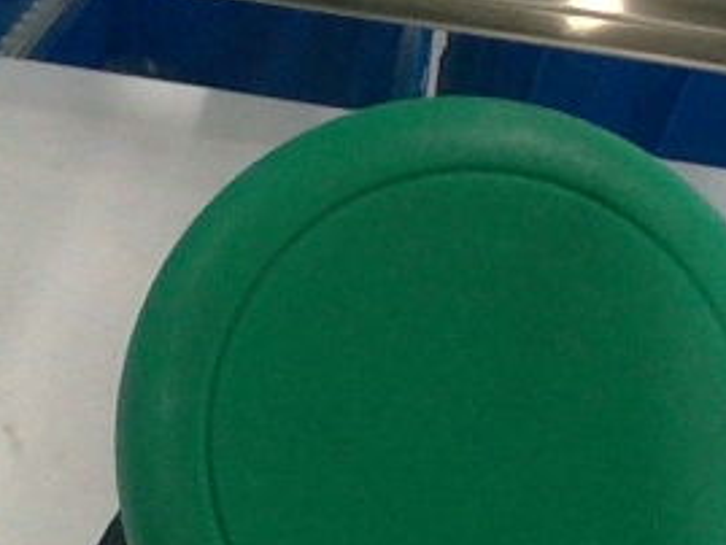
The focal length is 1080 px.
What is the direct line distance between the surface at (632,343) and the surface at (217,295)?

About 0.9 inches apart.

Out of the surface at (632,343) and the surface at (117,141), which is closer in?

The surface at (632,343), it seems.

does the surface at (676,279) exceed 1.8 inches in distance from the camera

yes

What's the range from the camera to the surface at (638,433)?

Roughly 2.5 inches from the viewpoint.

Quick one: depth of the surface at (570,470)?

I'd say 2.5 inches.

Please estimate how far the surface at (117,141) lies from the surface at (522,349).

About 17.3 inches, straight-line.

